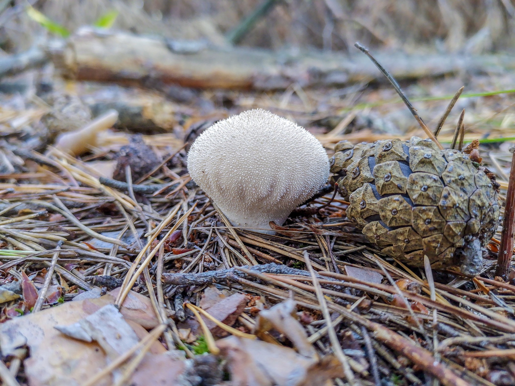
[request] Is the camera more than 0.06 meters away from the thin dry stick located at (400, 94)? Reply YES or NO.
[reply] YES
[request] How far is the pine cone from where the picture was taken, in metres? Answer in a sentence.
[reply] The pine cone sits about 0.094 meters away.
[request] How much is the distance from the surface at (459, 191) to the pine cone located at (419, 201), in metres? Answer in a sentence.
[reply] My estimate is 0.009 meters.
